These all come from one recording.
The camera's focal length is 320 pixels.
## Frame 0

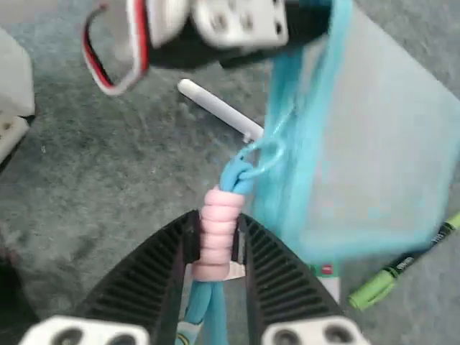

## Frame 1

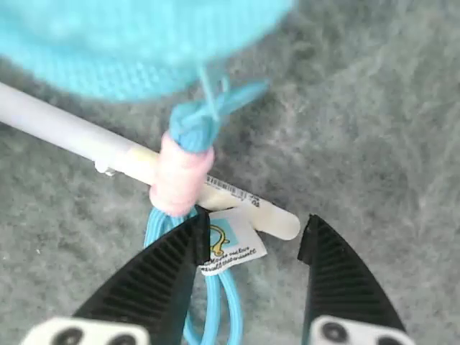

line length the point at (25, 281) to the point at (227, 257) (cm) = 9.5
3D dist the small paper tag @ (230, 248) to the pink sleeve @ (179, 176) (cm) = 3.9
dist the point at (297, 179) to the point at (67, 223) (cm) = 9.7
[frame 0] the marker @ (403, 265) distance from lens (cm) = 28.8
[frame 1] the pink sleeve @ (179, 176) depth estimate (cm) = 10.3
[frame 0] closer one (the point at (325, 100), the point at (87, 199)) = point at (325, 100)
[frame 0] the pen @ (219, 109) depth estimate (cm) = 24.8
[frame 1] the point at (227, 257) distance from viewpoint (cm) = 12.4
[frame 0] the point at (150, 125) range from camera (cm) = 24.4
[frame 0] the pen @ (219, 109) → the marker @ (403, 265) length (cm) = 21.1
